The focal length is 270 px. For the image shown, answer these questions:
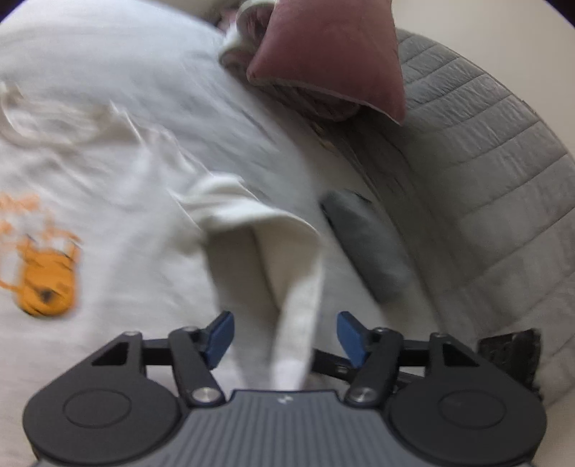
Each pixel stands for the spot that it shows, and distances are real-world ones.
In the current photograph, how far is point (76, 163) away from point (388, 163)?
0.758 metres

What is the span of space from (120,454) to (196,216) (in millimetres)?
219

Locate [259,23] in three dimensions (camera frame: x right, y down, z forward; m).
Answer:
(-0.072, -0.644, 0.547)

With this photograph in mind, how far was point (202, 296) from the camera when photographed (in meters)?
0.203

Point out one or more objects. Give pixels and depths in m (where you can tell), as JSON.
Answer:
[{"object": "grey quilted headboard", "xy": [484, 161], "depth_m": 0.550}, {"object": "cream band", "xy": [295, 323]}, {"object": "dusty-pink cushion", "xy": [323, 54], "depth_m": 0.485}]

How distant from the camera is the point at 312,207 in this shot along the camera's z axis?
42.2 cm

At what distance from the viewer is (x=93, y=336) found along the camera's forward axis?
0.407 feet

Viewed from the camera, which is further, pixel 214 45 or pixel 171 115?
pixel 214 45

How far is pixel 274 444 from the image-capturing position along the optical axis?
0.150 feet

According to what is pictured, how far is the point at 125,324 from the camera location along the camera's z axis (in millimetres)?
145

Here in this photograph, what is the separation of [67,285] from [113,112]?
221 mm

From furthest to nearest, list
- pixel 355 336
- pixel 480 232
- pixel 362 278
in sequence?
pixel 480 232 > pixel 362 278 > pixel 355 336

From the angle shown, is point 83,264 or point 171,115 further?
point 171,115

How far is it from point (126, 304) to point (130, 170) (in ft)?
0.444

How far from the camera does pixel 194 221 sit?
9.22 inches

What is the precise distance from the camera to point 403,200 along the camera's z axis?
67.0cm

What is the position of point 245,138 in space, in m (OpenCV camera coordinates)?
(-0.064, -0.187, 0.409)

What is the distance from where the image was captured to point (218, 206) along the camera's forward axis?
241 millimetres
